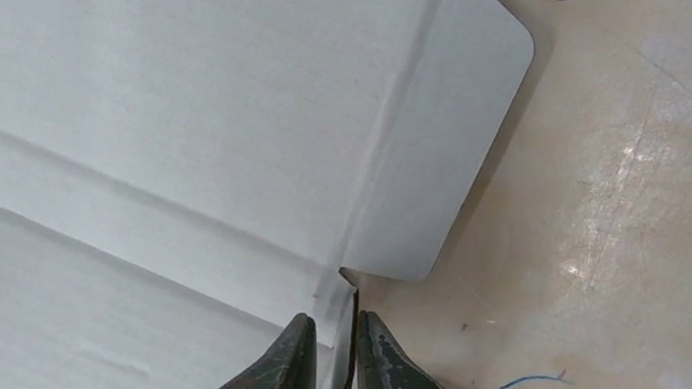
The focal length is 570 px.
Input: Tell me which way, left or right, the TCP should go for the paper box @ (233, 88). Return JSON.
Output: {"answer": "left"}
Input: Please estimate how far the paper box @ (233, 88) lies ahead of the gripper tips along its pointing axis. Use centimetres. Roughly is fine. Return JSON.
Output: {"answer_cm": 3}
